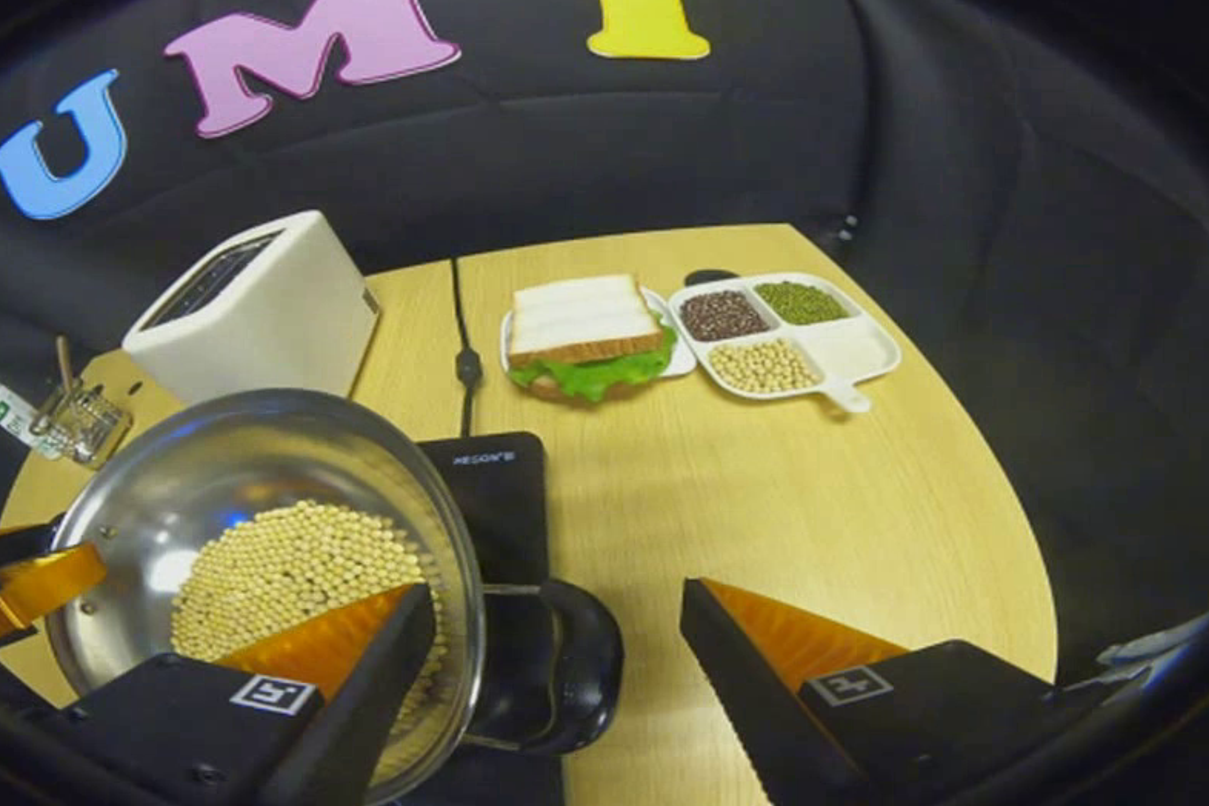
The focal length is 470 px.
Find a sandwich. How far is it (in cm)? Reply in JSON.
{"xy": [592, 340], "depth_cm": 28.6}
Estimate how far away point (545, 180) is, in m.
0.512
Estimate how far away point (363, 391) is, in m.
0.347
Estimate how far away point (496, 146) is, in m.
0.463
